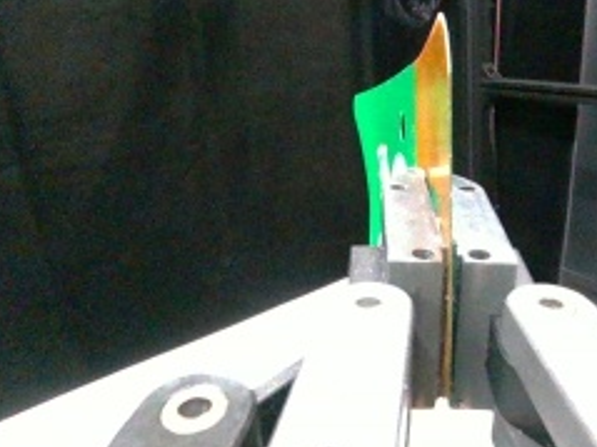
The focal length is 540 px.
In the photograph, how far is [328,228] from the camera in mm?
1403

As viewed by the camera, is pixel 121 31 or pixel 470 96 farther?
pixel 470 96

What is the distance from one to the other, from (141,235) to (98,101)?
0.284 metres

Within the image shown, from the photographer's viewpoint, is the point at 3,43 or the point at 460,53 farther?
the point at 460,53

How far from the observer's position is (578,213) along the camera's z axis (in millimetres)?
1555

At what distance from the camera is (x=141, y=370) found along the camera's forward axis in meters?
0.509

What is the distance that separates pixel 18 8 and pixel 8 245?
1.379 feet

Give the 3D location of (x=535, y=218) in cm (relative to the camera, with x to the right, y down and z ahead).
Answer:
(65.2, -1.2, 141.8)

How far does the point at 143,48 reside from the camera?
1.085 m

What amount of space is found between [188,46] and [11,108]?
33.4 centimetres

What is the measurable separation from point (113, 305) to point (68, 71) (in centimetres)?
47.5

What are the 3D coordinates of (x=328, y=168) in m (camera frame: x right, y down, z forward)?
(0.078, -0.137, 1.355)

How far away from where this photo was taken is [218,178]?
1.232 meters

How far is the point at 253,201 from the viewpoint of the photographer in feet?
4.209

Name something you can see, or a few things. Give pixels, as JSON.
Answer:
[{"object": "pouch", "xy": [420, 113]}]

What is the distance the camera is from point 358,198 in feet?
4.670

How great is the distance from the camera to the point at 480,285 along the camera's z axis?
0.079 meters

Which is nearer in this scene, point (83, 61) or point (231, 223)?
point (83, 61)
